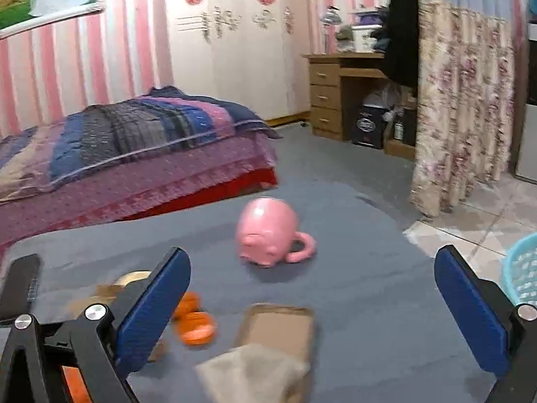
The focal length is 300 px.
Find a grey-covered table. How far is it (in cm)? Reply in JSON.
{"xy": [383, 343], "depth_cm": 25.8}
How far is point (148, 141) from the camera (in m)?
1.097
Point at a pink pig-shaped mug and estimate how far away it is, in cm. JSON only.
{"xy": [269, 231], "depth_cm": 37.1}
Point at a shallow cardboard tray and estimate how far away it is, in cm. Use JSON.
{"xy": [282, 331], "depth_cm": 27.9}
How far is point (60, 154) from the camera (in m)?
0.922
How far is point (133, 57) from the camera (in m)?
2.523
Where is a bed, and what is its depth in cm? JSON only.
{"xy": [92, 158], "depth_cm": 96.1}
